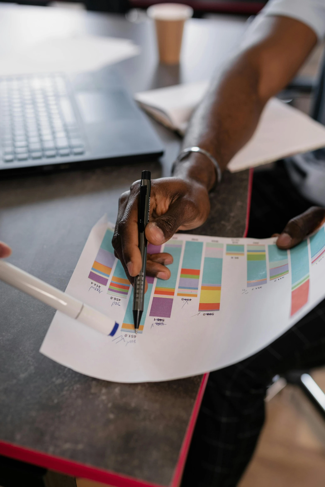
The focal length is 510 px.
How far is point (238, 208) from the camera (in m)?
0.579
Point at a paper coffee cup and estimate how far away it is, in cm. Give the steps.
Location: (169, 28)
Edges: (169, 64), (170, 3)
Apparent size = sqrt((170 - 169)**2 + (64 - 3)**2) = 61 px
True size ~ 9.9 cm
Distance = focal length * true size / apparent size = 510 * 9.9 / 61 = 82.8 cm
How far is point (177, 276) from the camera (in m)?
0.487
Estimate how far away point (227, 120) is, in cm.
66.4
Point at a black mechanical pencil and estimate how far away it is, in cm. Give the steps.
Location: (142, 247)
Edges: (136, 331), (146, 171)
Apparent size = sqrt((146 - 136)**2 + (331 - 171)**2) = 160 px
True size ~ 15.0 cm
Distance = focal length * true size / apparent size = 510 * 15.0 / 160 = 47.8 cm
